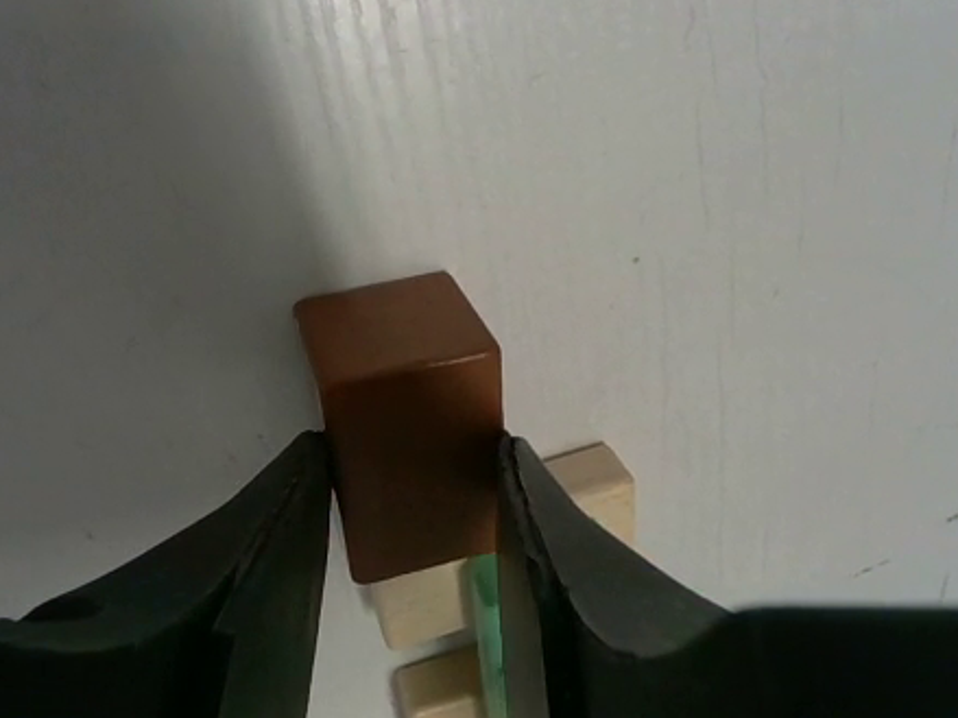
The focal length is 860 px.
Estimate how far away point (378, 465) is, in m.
0.139
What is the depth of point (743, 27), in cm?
15.2
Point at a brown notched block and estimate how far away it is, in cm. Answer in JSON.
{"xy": [402, 354], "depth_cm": 13.5}
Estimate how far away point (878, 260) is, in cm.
19.1
